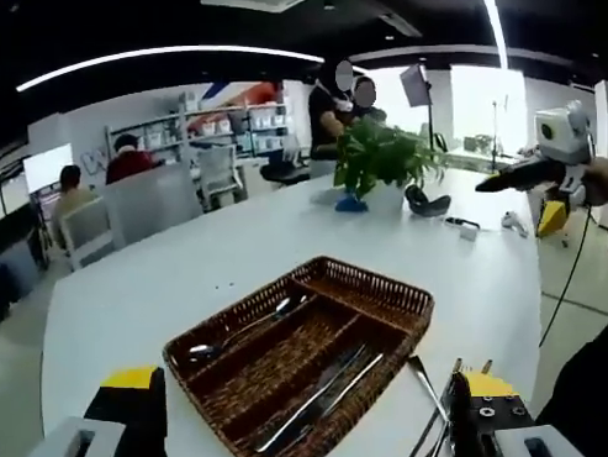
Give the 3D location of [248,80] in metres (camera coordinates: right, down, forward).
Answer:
(-1.134, -3.005, 4.594)

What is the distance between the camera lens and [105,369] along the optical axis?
0.988ft

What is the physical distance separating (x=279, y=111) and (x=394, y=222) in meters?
5.21

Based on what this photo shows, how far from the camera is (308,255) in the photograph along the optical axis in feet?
2.08

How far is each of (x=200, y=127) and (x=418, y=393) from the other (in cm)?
489.9

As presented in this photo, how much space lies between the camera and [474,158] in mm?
2534

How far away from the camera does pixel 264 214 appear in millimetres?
970

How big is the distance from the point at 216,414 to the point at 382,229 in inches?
25.38

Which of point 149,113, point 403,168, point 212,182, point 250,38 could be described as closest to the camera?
point 403,168

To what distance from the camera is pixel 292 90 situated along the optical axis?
533.6cm

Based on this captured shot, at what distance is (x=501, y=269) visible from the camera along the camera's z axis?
0.47m

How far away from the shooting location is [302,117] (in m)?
5.68

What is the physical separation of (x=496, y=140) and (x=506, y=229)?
240.3 centimetres

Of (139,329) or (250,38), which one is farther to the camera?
(250,38)

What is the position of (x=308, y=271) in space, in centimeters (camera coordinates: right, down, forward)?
(1.0, 8.3, 50.5)

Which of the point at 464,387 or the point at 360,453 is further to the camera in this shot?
the point at 360,453

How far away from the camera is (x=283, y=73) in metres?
4.92

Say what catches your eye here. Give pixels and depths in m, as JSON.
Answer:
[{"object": "white table", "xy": [174, 285], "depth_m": 0.551}, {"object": "potted green plant", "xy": [377, 162], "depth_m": 0.733}, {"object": "brown wicker cutlery basket", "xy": [377, 292], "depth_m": 0.438}]
